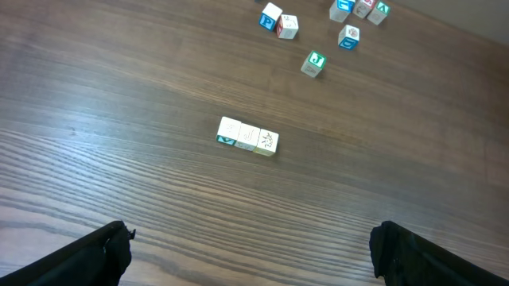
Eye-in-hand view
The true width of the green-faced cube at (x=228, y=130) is 2.9 centimeters.
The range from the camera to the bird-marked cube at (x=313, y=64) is 45.7 centimeters.
